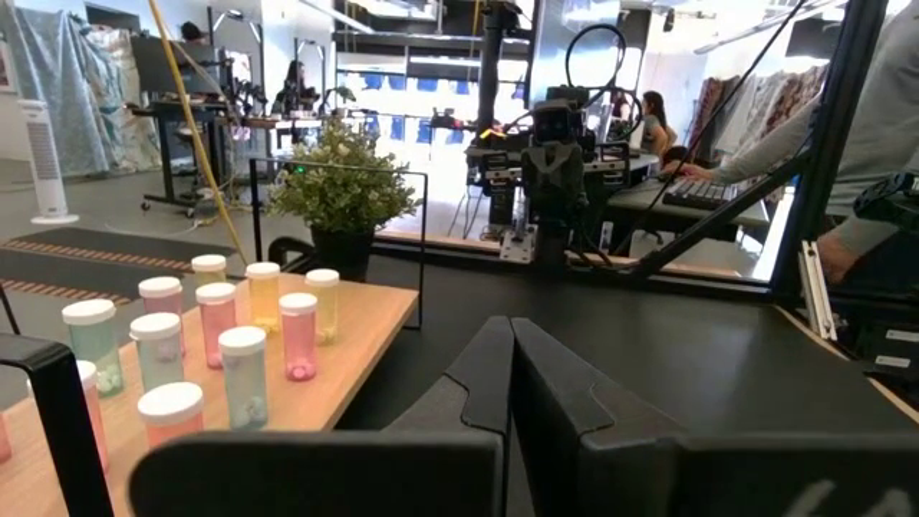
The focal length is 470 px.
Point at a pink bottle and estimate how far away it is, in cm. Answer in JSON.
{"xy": [297, 303], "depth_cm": 34.7}
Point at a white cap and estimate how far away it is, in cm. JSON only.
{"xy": [84, 313], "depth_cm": 29.8}
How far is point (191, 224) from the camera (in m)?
3.457
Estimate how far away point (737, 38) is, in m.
3.924
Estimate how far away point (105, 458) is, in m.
0.244
